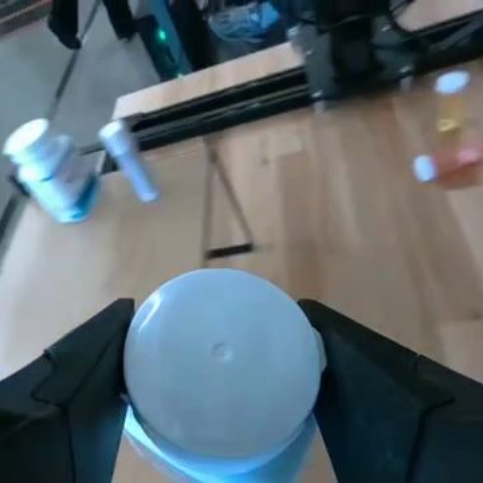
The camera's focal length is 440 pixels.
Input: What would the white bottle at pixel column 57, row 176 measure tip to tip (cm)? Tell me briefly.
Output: 8.7 cm or so.
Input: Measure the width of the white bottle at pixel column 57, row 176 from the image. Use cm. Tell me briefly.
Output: About 5.4 cm across.
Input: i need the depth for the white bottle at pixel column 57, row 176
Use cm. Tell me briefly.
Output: The camera is 35.8 cm from the white bottle at pixel column 57, row 176.
